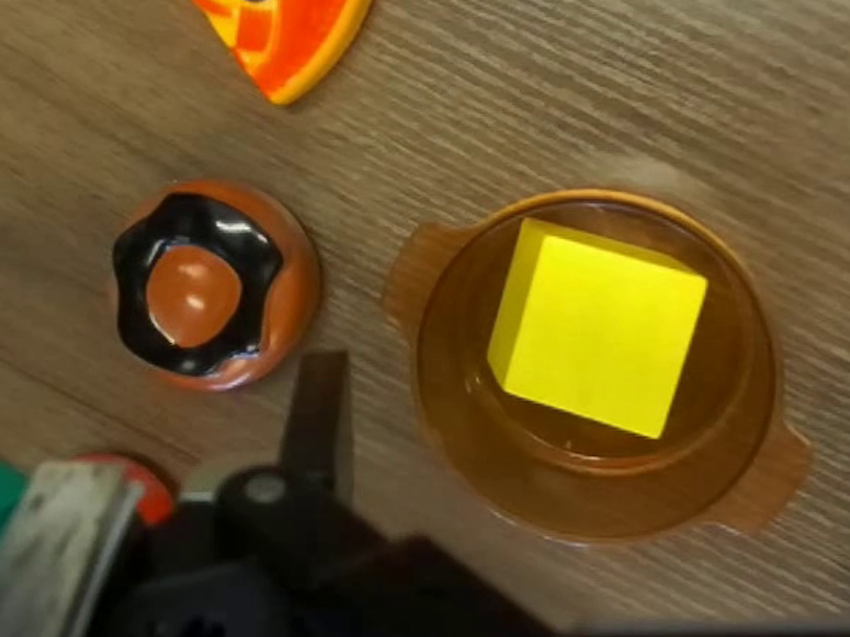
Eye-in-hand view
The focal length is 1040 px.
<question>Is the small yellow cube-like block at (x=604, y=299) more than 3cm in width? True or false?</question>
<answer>True.</answer>
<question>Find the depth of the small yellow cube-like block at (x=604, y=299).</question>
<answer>Roughly 24.9cm.</answer>
